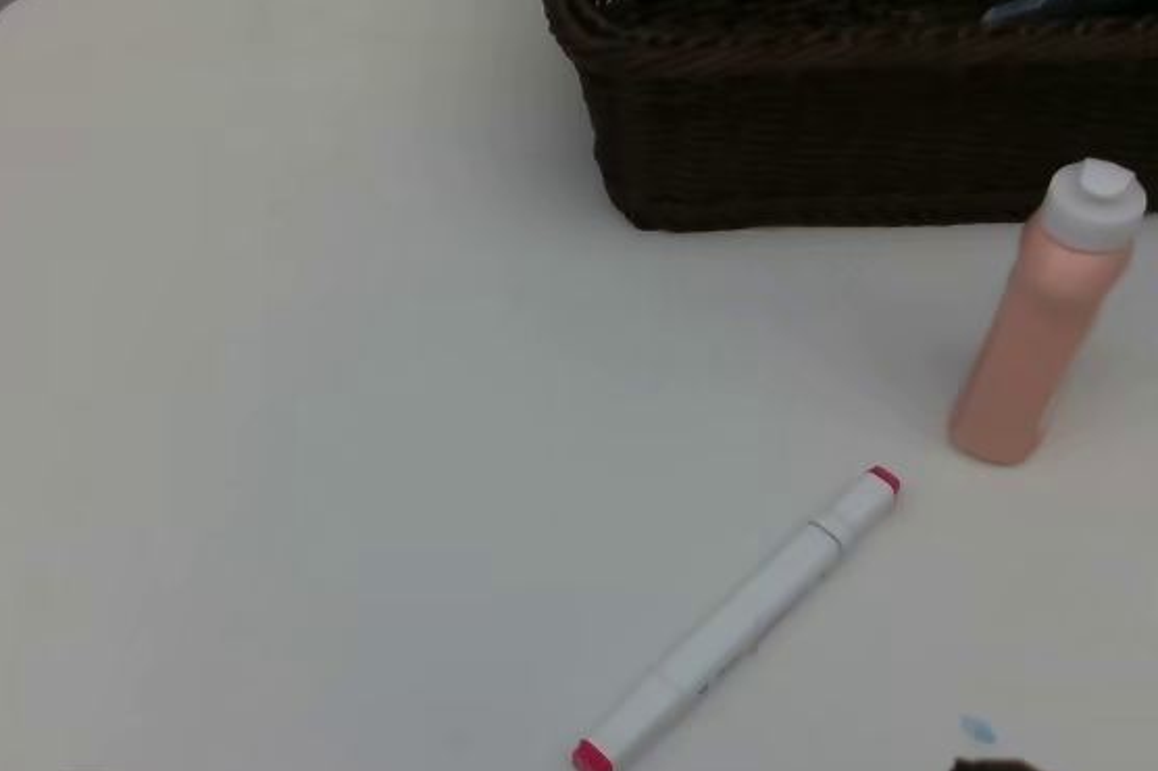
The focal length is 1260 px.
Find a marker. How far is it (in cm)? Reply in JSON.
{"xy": [738, 626], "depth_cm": 38.3}
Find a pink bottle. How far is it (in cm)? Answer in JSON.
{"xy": [1044, 319], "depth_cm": 37.4}
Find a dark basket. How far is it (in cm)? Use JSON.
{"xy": [823, 121], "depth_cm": 44.9}
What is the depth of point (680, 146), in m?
0.463
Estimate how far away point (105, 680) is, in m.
0.393
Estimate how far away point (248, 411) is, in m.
0.461
